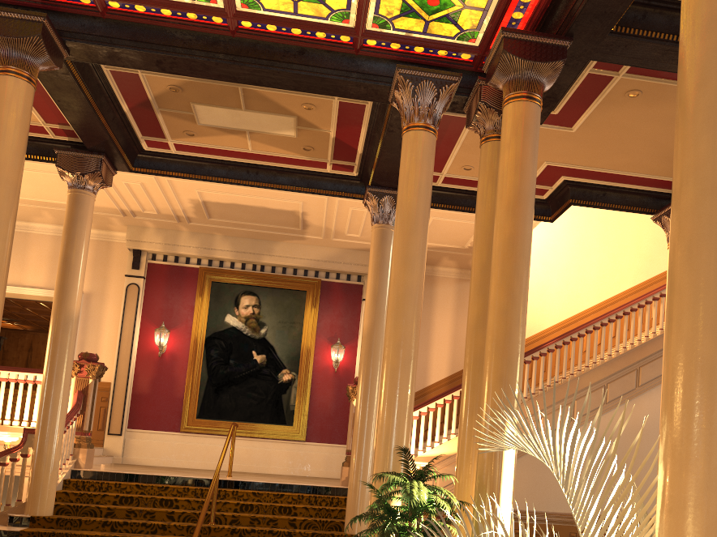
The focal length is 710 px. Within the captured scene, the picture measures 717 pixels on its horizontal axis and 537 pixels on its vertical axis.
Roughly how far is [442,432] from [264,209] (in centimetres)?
602

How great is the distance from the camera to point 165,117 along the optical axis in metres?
9.75

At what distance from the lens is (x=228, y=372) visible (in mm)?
14620

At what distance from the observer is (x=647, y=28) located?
6605 mm

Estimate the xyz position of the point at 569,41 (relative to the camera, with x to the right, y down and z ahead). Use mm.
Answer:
(1880, -2011, 6678)

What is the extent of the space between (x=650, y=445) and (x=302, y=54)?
27.6 ft

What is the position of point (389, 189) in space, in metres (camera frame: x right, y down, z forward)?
(0.44, -1.10, 10.47)

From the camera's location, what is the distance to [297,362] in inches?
582

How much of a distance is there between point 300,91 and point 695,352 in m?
7.23

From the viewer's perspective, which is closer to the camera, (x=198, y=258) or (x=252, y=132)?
(x=252, y=132)

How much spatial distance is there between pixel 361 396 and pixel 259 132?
3827mm

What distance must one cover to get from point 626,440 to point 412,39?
760 centimetres

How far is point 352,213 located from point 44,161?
16.2 ft

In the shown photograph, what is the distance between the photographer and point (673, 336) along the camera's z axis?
54.4 inches

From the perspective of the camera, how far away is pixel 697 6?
5.03 feet

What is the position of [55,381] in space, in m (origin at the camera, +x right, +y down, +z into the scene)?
(-4.04, 1.53, 9.58)

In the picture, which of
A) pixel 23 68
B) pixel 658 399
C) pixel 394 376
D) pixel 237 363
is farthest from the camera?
pixel 237 363

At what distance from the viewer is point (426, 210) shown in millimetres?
7256

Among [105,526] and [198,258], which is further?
[198,258]

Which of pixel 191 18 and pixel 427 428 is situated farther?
pixel 427 428

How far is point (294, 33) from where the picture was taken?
762 cm

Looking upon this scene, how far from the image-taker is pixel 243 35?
7664 mm

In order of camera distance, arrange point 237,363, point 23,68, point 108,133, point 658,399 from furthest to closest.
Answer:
point 237,363, point 658,399, point 108,133, point 23,68
